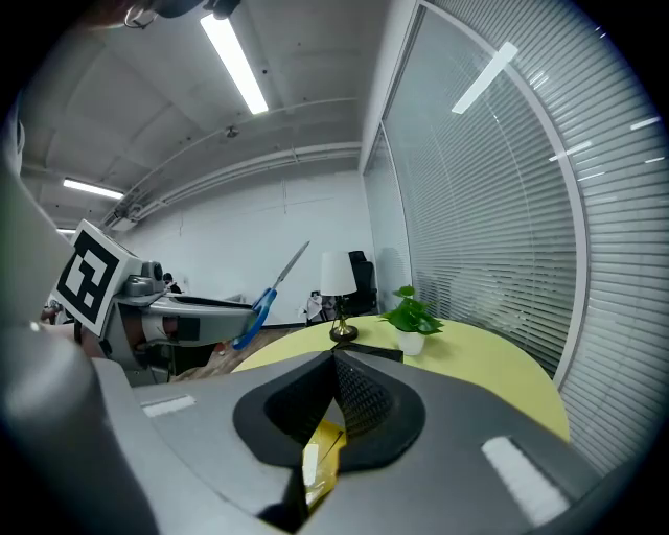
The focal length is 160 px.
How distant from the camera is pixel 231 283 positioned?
2.593m

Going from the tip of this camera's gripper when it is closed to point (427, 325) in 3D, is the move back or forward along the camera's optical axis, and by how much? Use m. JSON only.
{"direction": "forward", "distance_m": 0.312}

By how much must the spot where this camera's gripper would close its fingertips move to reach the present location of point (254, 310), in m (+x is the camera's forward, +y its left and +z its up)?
(0.045, 0.077, 0.010)

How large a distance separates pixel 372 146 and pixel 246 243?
2.465m

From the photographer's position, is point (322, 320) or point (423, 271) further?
point (322, 320)

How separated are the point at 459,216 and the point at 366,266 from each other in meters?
1.726

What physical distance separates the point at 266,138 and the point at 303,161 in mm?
893

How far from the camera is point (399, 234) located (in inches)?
53.14

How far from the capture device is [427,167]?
0.783m

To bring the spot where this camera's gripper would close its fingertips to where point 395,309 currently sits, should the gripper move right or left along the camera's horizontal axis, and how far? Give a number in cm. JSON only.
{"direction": "right", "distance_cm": 20.2}

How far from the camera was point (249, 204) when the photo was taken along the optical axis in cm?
255.7

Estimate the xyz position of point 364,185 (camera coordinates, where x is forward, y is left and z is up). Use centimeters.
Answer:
(236.8, -47.8, 138.0)

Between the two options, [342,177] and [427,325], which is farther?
[342,177]

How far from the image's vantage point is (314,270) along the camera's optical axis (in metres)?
2.540

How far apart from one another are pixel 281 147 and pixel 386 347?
3126 mm

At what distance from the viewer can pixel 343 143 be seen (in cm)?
196.9

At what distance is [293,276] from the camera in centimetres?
256.0

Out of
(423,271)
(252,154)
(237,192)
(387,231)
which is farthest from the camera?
(237,192)

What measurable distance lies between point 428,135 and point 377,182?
3.485ft

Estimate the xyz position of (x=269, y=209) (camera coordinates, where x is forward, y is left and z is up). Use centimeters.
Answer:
(255.1, 115.1, 106.3)

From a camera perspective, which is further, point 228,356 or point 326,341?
point 228,356

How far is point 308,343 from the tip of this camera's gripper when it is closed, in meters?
0.611

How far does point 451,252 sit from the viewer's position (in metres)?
0.735

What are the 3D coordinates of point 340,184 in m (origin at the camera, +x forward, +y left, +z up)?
(2.469, -0.090, 1.447)

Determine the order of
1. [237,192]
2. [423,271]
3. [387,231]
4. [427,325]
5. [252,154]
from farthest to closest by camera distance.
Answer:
[237,192] → [252,154] → [387,231] → [423,271] → [427,325]

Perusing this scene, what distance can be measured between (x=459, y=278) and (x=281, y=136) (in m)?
3.212

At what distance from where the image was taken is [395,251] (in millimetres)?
1508
